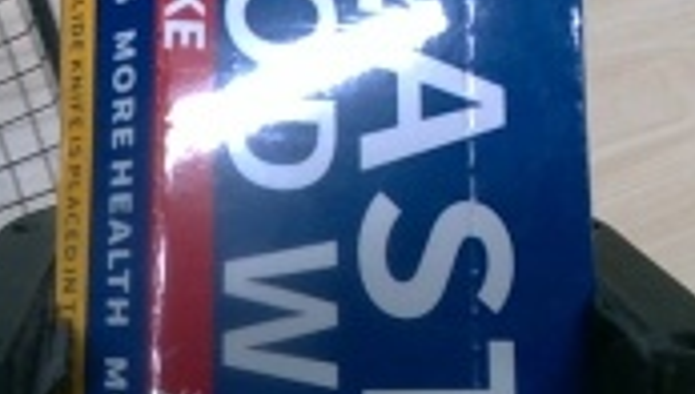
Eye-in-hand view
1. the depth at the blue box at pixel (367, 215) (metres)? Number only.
0.084
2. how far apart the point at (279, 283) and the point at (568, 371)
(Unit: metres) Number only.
0.029
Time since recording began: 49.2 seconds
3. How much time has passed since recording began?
49.2 seconds have passed since recording began.
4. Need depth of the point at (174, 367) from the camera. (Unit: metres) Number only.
0.075
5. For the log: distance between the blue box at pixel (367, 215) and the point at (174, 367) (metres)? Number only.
0.023
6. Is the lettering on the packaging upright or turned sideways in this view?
Turned sideways
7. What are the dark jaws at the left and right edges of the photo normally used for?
Gripping and holding objects
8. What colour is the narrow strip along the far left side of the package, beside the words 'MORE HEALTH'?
The strip is yellow-orange.
